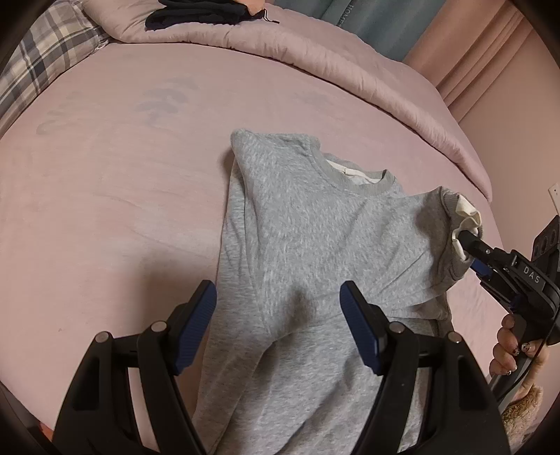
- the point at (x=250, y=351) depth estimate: 15.3 cm
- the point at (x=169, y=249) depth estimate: 17.3 cm
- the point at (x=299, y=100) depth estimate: 35.5 cm
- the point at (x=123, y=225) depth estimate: 16.4 cm
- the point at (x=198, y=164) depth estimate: 22.1 cm
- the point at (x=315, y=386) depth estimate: 15.1 cm
